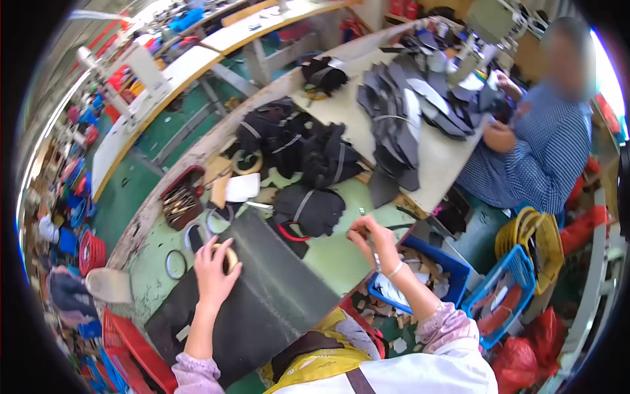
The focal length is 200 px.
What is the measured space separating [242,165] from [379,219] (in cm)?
37.8

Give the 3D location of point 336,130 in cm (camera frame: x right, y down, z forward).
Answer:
(2.1, -12.4, 40.6)

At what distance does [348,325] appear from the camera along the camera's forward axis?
0.499 m

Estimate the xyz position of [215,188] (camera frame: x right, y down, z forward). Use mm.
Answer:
(-296, -8, 483)

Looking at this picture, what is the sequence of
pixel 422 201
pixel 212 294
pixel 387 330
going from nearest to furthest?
pixel 212 294, pixel 422 201, pixel 387 330

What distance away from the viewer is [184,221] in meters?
0.450

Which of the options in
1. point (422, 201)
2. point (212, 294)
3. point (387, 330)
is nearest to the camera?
point (212, 294)

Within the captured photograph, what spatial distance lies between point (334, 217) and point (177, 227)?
1.414 feet

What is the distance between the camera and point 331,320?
50.5 cm

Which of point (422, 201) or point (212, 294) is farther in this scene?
point (422, 201)

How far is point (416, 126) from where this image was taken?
0.452 m

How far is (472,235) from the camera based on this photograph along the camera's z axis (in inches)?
43.86

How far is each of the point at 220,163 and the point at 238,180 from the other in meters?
0.092

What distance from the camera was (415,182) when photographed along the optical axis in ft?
1.467

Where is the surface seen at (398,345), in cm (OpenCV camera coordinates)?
(44.6, 95.4, 91.3)

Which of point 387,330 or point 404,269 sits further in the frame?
point 387,330

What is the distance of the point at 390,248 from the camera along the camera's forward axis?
0.359m

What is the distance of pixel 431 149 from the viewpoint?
496mm

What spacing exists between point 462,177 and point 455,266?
380 millimetres

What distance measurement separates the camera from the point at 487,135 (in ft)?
1.686

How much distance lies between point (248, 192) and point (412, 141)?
41.3cm

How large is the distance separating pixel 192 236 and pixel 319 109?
51.1 cm
